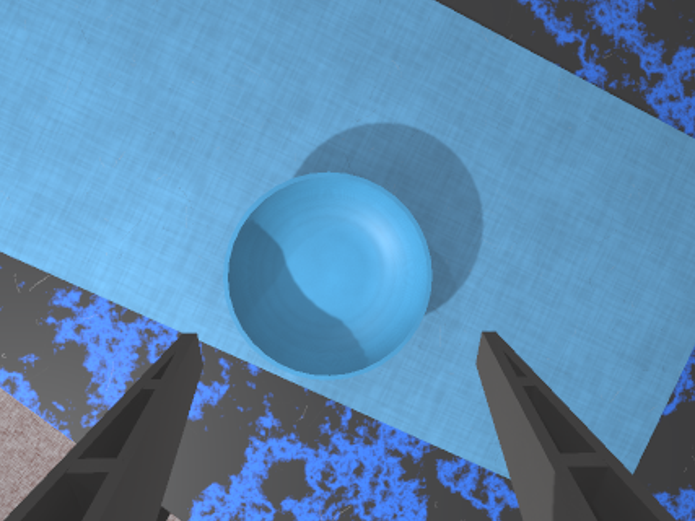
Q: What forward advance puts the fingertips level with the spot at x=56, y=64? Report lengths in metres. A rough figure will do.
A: Roughly 0.22 metres.
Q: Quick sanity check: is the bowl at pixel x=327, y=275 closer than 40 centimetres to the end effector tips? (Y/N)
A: Y.
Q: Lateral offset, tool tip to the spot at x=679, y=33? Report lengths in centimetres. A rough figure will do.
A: Right: 25 centimetres.
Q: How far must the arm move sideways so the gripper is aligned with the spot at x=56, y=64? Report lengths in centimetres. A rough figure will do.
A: Left: 19 centimetres.
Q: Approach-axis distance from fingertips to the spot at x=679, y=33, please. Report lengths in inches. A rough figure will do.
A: Roughly 10 inches.
